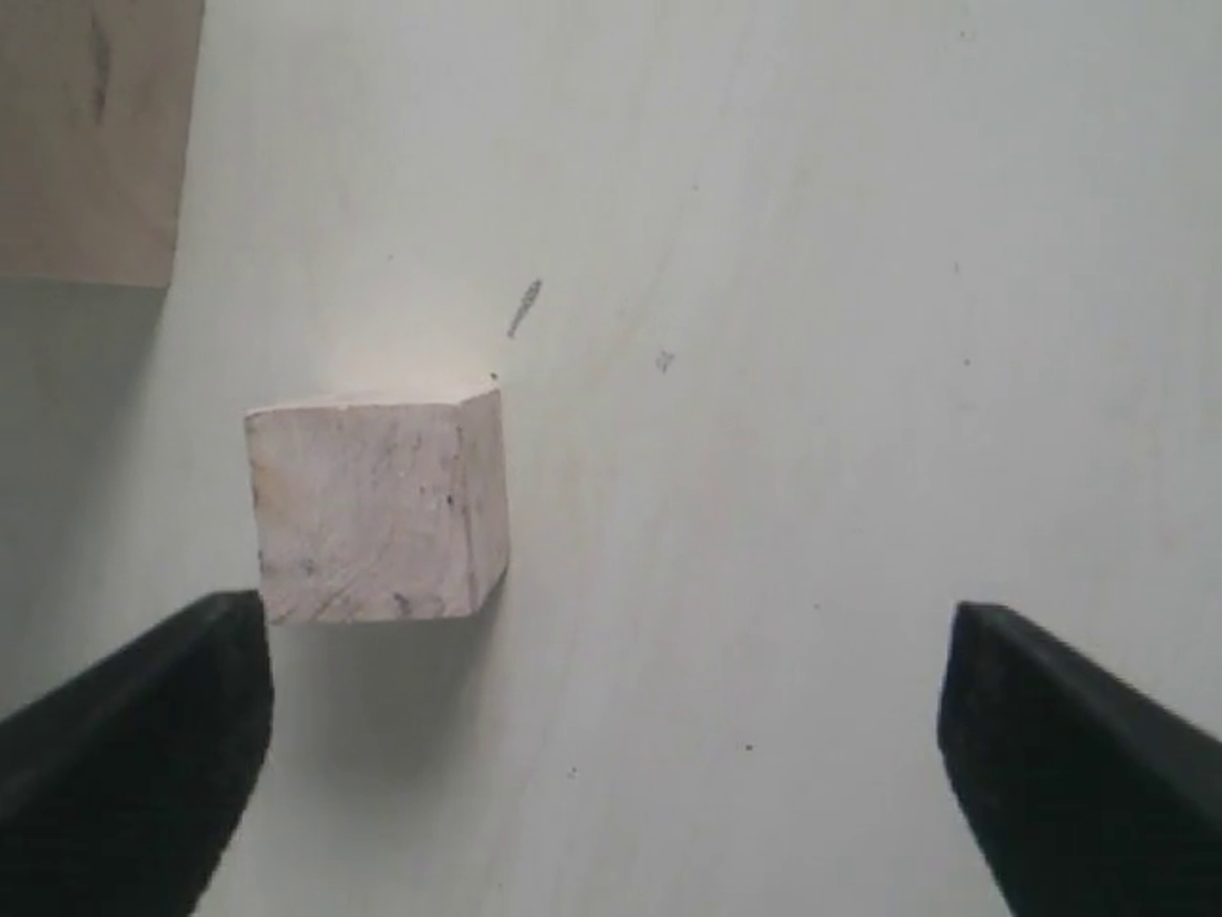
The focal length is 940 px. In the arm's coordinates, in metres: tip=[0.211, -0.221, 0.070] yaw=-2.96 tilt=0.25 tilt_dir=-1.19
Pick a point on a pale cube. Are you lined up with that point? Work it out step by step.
Pale cube: at (96, 134)
Spot straight below the gripper: (634, 516)
Offset right in the image ~ -0.098 m
Offset up in the image ~ 0.077 m
Image right, in the arm's axes = (cos(yaw), sin(yaw)) = (cos(-2.96), sin(-2.96)) = (-0.984, -0.181)
Image up, in the arm's axes = (-sin(yaw), cos(yaw)) = (0.181, -0.984)
Move = offset right * image right + offset up * image up = -0.098 * (-0.984, -0.181) + 0.077 * (0.181, -0.984) = (0.110, -0.058) m
Target = tip + move = (0.211, -0.221) + (0.110, -0.058) = (0.321, -0.279) m
Length of the move = sqrt(0.110**2 + (-0.058)**2) = 0.124 m
Lined up (within 0.02 m)? 0.124 >= 0.02, so no
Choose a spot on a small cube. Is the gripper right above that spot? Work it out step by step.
Small cube: at (371, 507)
Spot straight below the gripper: (634, 516)
Offset right in the image ~ -0.046 m
Offset up in the image ~ 0.010 m
Image right, in the arm's axes = (cos(yaw), sin(yaw)) = (cos(-2.96), sin(-2.96)) = (-0.984, -0.181)
Image up, in the arm's axes = (-sin(yaw), cos(yaw)) = (0.181, -0.984)
Move = offset right * image right + offset up * image up = -0.046 * (-0.984, -0.181) + 0.010 * (0.181, -0.984) = (0.047, -0.002) m
Target = tip + move = (0.211, -0.221) + (0.047, -0.002) = (0.258, -0.223) m
Length of the move = sqrt(0.047**2 + (-0.002)**2) = 0.047 m
Lined up (within 0.02 m)? 0.047 >= 0.02, so no
